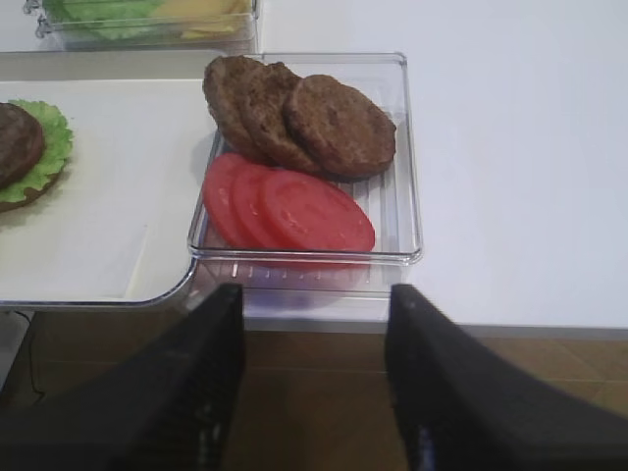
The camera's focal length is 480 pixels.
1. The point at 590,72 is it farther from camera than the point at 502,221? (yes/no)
yes
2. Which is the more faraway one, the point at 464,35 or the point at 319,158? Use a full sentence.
Given the point at 464,35 and the point at 319,158, the farther one from the lens is the point at 464,35.
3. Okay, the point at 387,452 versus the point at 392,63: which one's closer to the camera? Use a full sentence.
Between the point at 387,452 and the point at 392,63, the one that comes first in depth is the point at 392,63.
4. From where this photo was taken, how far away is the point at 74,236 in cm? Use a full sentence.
Relative to the camera, the point at 74,236 sits at a depth of 33.7 centimetres.
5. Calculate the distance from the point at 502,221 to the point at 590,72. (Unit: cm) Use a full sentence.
A string stretched from the point at 502,221 to the point at 590,72 would measure 20.2 centimetres.
